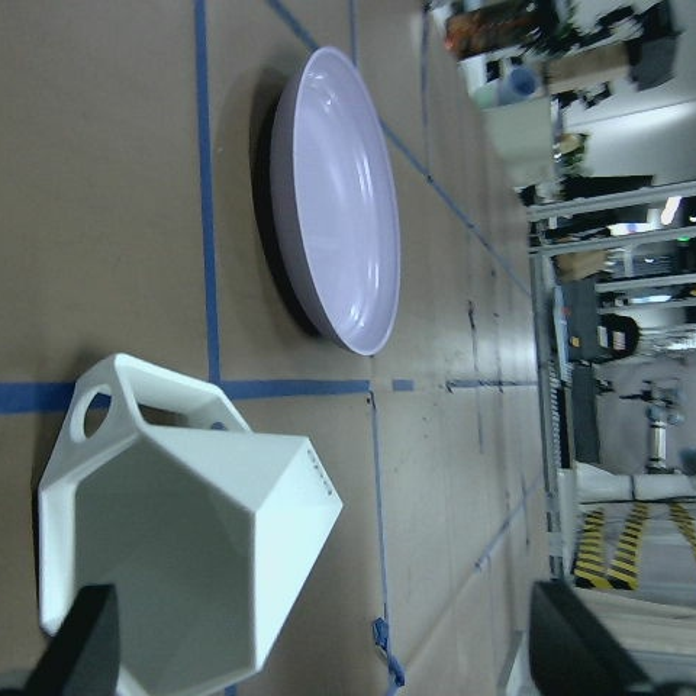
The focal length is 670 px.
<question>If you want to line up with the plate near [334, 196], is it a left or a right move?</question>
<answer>right</answer>
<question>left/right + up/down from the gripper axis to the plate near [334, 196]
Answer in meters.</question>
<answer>0.029 meters right; 0.132 meters up</answer>
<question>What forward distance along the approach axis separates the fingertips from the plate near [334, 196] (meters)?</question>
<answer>0.323 meters</answer>
